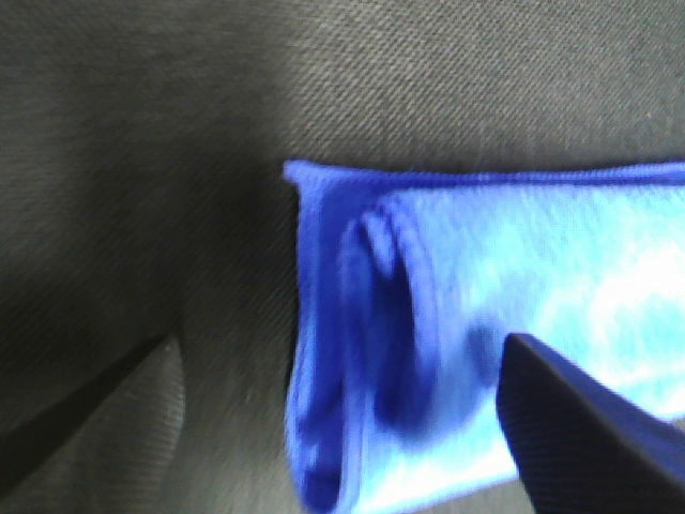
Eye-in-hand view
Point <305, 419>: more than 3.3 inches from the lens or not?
Yep.
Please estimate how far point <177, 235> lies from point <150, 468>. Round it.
The distance separating point <177, 235> and point <150, 468> is roughly 2 inches.
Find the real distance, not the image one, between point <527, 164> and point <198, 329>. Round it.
distance from point <527, 164> to point <198, 329> is roughly 4 inches
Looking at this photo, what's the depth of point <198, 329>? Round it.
Point <198, 329> appears at a camera distance of 5 inches.
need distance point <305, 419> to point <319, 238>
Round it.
Straight-line distance, point <305, 419> to point <319, 238>: 2 inches.
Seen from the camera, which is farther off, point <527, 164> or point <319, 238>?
Of the two, point <527, 164> and point <319, 238>, the farther is point <527, 164>.
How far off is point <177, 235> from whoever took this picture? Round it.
The distance between the lens and point <177, 235> is 5 inches.
